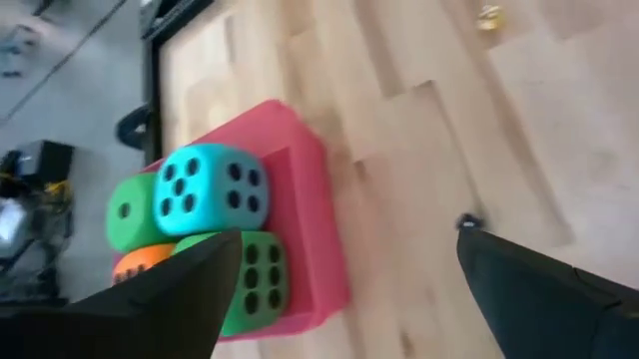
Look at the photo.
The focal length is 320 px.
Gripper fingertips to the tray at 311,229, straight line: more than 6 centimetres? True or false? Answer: True.
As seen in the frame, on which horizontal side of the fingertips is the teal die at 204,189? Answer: Left.
